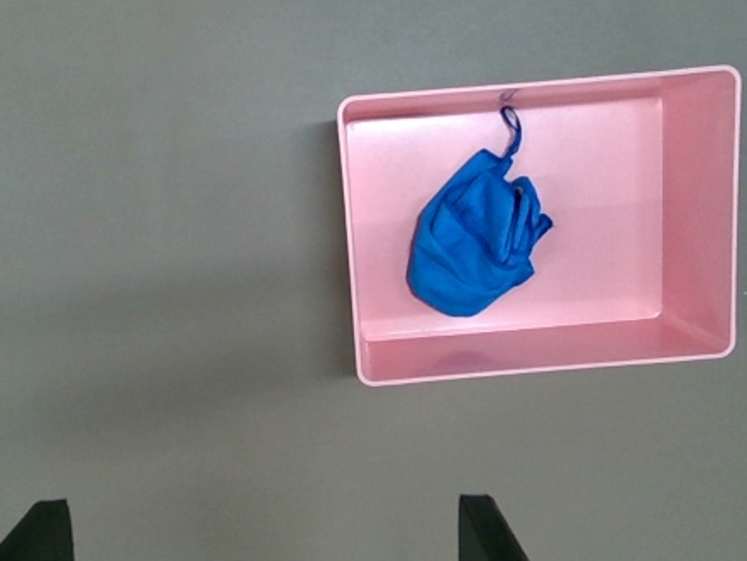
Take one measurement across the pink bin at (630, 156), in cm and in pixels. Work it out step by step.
Real size ≈ 32.8 cm
Edges: (350, 241), (735, 210)
Apparent size = √((735 − 350)² + (241 − 210)²) = 386 px
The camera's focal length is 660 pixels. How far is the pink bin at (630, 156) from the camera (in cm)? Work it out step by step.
Distance = focal length × real size / apparent size = 660 × 32.8 / 386 = 56.1 cm
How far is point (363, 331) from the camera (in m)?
0.652
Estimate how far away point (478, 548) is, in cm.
12.9
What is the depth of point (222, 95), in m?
0.615
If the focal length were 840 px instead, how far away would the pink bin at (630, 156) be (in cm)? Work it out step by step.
Distance = focal length × real size / apparent size = 840 × 32.8 / 386 = 71.4 cm
